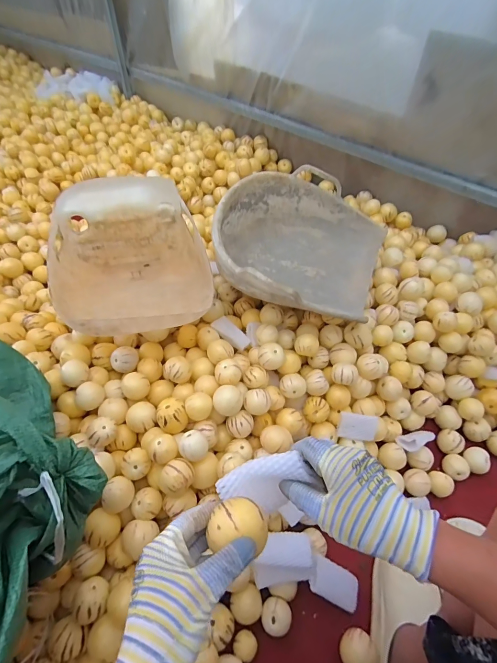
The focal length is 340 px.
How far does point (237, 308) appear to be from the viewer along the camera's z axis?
909 mm

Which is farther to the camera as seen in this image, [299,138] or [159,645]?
[299,138]

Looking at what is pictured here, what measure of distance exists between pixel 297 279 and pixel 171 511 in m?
0.591

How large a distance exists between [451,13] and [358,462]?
57.27 inches

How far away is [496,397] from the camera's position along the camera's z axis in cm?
86.7

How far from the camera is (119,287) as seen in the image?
0.889 meters

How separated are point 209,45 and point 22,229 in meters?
0.991

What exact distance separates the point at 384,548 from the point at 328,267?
2.322ft

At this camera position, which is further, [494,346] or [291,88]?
[291,88]

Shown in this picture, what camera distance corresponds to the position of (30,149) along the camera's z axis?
1.443 metres

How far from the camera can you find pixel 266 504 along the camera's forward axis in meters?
0.369

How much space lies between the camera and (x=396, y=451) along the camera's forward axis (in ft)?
2.614

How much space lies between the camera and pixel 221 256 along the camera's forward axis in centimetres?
73.6

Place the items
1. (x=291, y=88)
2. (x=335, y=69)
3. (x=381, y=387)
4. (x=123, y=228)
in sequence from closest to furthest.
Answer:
(x=381, y=387) → (x=123, y=228) → (x=335, y=69) → (x=291, y=88)

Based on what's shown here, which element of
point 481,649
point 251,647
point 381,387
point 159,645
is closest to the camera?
point 159,645

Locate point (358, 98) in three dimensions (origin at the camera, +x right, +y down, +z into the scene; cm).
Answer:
(36.5, -77.4, 112.7)

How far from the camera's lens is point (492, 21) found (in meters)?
0.973

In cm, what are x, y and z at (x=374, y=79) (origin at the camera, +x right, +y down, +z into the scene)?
(39.3, -78.6, 106.0)

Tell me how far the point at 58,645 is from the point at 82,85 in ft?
7.140

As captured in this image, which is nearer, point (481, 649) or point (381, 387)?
point (481, 649)

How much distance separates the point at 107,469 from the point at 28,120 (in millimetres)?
1838

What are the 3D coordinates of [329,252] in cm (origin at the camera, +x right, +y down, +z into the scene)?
(22.2, -21.8, 93.2)

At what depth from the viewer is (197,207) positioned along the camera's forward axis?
130.2 cm
